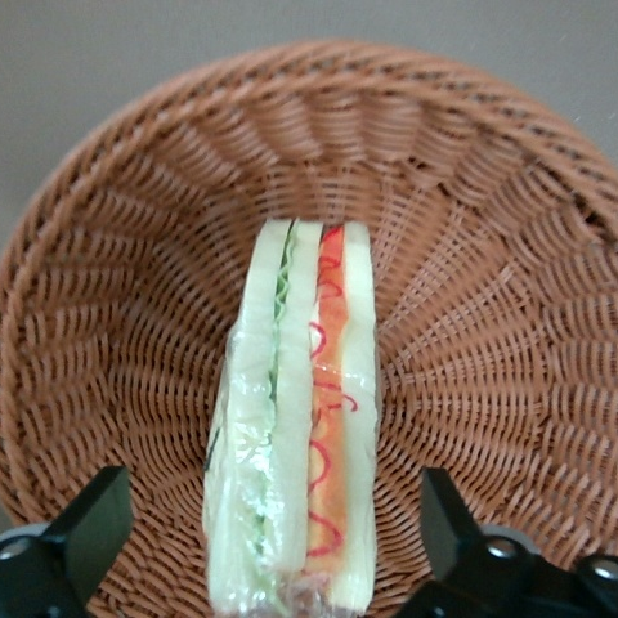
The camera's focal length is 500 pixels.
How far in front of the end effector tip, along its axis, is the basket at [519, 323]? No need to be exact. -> 8 centimetres.
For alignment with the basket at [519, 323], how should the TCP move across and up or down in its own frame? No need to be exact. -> Right: 11 centimetres and up: 4 centimetres.
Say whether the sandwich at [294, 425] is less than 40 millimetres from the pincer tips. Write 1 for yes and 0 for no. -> 1
